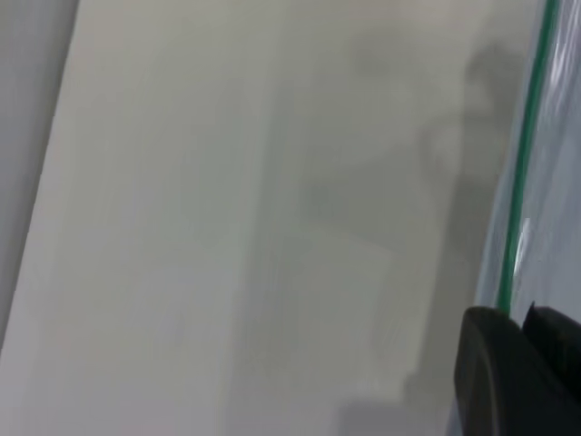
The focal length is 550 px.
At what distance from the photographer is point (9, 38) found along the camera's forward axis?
15.88 inches

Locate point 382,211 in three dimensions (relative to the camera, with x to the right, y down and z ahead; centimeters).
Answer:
(4.9, -0.8, 31.5)

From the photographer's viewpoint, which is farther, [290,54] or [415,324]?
[290,54]

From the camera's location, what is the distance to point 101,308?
337 millimetres

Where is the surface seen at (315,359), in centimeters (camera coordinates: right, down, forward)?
(1.0, 7.3, 30.1)

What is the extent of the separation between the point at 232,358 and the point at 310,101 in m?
0.164

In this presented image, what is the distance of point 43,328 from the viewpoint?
34.1 cm

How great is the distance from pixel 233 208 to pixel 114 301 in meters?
0.091

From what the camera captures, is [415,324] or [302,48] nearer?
[415,324]

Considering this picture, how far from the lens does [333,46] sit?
35.9 cm

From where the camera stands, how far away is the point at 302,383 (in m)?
0.299

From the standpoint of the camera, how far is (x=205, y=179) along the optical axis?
34.7cm

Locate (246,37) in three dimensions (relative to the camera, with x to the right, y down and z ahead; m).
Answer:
(-0.034, -0.126, 0.375)

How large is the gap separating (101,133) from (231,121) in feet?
0.294

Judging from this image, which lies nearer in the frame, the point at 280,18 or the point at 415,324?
the point at 415,324

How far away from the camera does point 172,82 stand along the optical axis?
0.376 meters

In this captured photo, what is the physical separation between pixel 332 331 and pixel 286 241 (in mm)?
58

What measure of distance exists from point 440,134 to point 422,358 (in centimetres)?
12.7

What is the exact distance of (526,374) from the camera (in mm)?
97

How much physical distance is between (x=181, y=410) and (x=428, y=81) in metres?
0.240

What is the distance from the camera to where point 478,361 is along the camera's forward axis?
10.4cm
